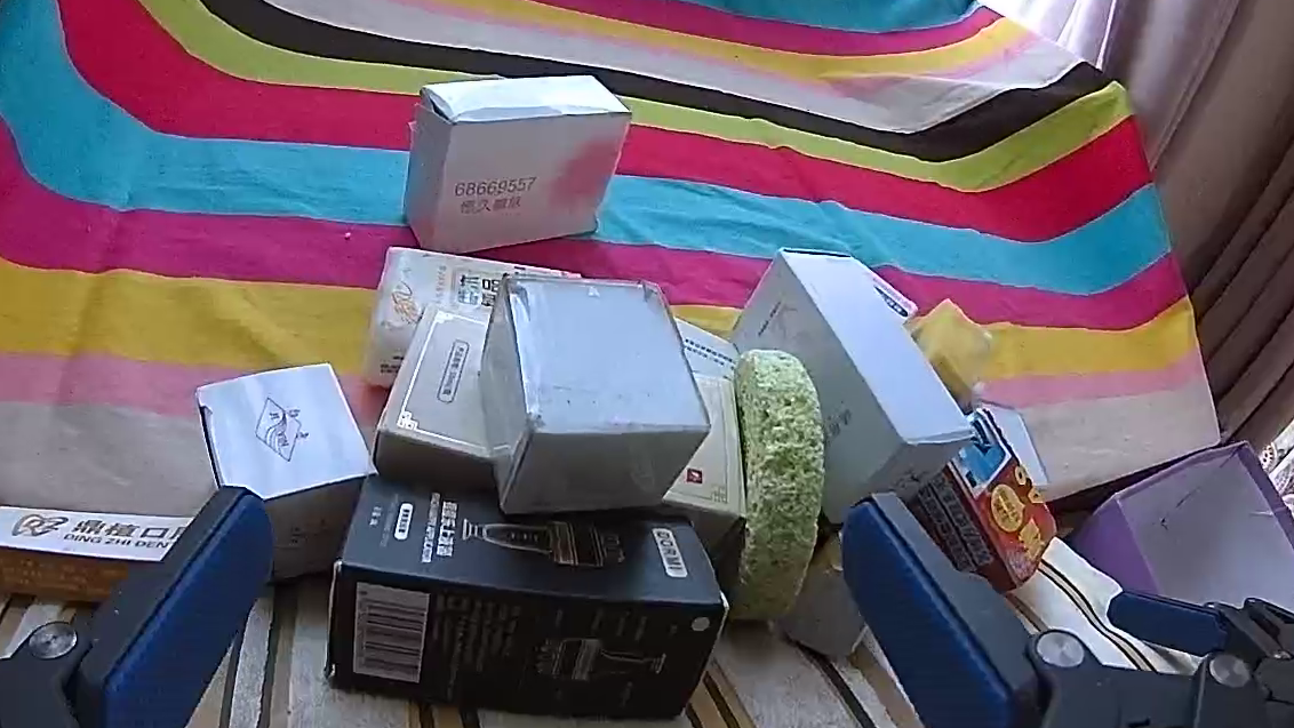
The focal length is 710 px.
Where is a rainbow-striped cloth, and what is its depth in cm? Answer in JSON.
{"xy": [164, 199], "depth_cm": 27.8}
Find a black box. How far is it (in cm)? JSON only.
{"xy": [462, 601], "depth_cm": 13.2}
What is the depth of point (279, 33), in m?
0.409
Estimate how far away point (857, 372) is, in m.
0.190
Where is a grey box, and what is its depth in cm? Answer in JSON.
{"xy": [596, 416], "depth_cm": 14.2}
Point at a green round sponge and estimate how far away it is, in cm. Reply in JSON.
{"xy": [780, 410], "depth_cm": 17.3}
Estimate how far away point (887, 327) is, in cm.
21.1
